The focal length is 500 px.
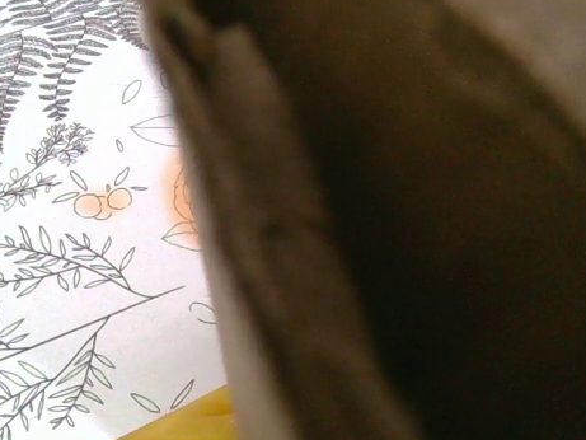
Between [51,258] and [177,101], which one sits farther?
[177,101]

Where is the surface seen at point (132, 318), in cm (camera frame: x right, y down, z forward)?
(-4.9, 3.0, 14.8)

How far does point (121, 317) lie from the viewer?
0.147 meters

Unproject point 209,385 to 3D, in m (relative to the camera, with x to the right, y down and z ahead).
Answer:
(-0.024, 0.048, 0.142)

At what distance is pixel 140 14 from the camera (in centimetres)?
20.3

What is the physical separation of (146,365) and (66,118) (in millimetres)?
96

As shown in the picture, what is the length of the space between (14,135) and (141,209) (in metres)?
0.056

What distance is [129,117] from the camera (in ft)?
0.590

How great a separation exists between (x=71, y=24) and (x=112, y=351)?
0.136 metres

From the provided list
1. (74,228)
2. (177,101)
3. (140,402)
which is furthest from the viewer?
(177,101)

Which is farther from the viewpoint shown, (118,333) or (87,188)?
(87,188)

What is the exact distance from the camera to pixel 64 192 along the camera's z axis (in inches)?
6.44

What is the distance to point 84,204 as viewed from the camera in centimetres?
16.2

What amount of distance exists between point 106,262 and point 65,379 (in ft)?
0.121

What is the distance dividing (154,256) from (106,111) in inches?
2.44

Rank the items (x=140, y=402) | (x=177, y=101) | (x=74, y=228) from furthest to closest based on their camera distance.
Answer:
(x=177, y=101), (x=74, y=228), (x=140, y=402)

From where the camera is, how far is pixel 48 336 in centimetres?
14.2

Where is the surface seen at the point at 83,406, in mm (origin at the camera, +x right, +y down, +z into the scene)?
(-59, 53, 135)

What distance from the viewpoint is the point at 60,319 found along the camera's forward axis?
145 millimetres

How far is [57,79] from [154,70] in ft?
0.120

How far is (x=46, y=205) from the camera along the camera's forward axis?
161 millimetres

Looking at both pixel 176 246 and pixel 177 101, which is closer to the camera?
pixel 176 246

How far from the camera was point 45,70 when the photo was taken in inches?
7.30
